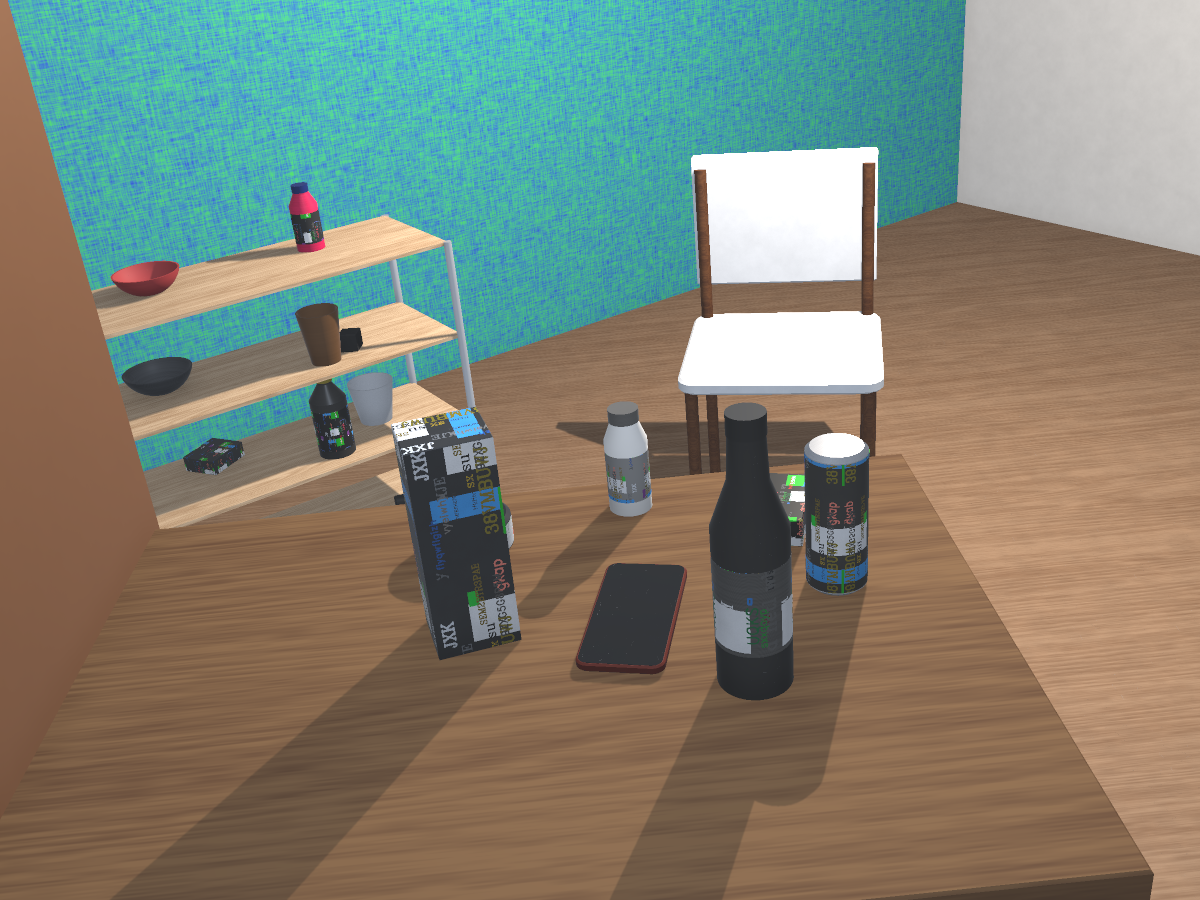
How far into the scene is the box seen at [458, 530], counting from the camera?
About 980 mm.
How far does the phone seen at [633, 619] lie from the point of view of this shot?
About 1041 mm.
I'd like to know which is nearer the camera: the surface at [794, 537] or the bottle seen at [751, 566].
The bottle seen at [751, 566].
